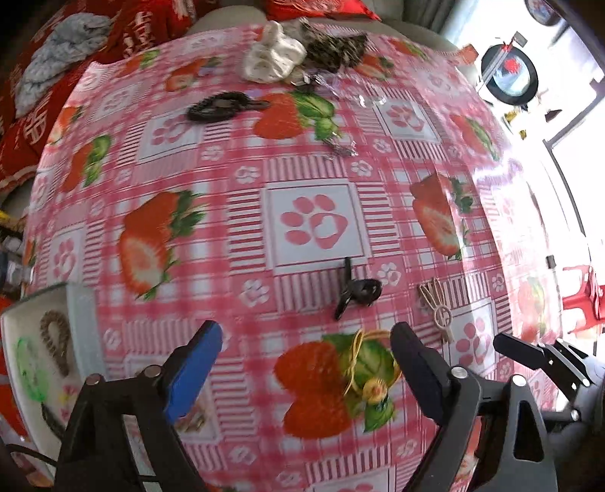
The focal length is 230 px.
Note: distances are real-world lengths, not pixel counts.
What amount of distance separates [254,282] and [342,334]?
70mm

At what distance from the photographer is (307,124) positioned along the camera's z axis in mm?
204

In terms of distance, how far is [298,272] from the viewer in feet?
0.529

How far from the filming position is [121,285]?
145 millimetres

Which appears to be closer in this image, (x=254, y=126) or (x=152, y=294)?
(x=152, y=294)

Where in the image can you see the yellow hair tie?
(373, 374)

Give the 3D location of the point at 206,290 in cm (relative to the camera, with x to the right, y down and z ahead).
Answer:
(-6.7, 3.0, 15.1)

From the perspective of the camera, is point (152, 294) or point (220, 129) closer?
point (152, 294)

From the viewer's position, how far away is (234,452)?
4.56 inches

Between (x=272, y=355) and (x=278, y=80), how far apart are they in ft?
0.897

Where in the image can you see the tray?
[84,315]

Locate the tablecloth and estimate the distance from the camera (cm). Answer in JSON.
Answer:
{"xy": [314, 223], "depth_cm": 17.3}

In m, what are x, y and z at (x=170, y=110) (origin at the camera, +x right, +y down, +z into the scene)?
(-0.149, -0.156, 0.203)

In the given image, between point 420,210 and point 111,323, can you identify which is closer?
point 111,323

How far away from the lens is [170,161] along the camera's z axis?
18.1 cm

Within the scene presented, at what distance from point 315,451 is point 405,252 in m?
0.169

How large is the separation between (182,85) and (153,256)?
22.5 cm

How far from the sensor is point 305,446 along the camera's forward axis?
12.3cm

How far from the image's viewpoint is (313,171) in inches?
7.36

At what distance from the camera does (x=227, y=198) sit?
173 millimetres
